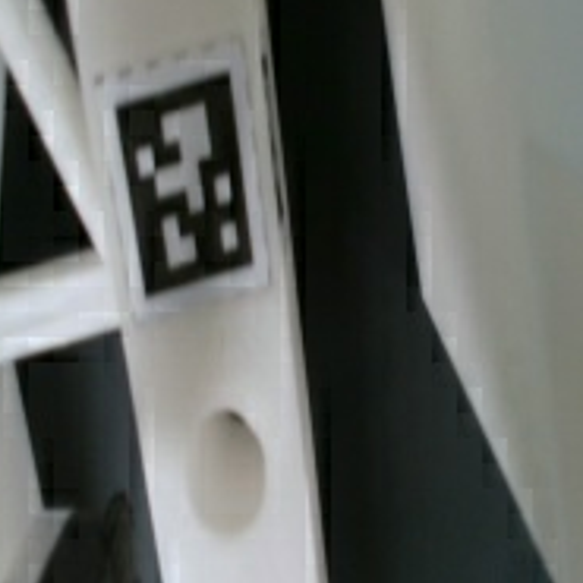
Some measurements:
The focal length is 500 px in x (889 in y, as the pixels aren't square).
i need the depth for pixel (200, 7)
[inches] A rough figure will do. Leave out the unit.
3
How much distance separates the camera from pixel (499, 524), in inches? A rough figure will do. Leave out the unit.
5
Give the depth of the long white bar at (190, 345) relative to the camera. [inches] A rough figure will do. Leave out the unit.
4
Which is closer: pixel (442, 496), pixel (133, 39)?
pixel (133, 39)
Could you estimate how far pixel (512, 524) is from the camera, in inches? A rough figure will do. Leave out the unit.
5
From this vantage point, how far off is pixel (212, 449), in inches? A rough figure will do. Leave out the unit.
4
Please compute the straight-line distance between the long white bar at (190, 345) and pixel (499, 524). [inches] A rough figure will do. Leave out the unit.
3
